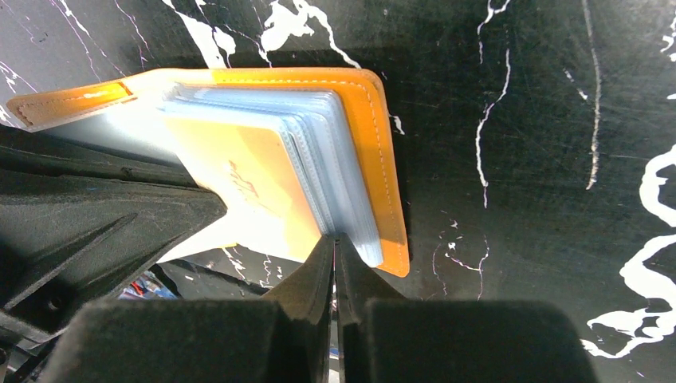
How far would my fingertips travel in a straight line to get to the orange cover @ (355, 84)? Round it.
About 0.07 m.

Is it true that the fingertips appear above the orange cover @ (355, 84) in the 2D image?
No.

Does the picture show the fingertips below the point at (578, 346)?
No.

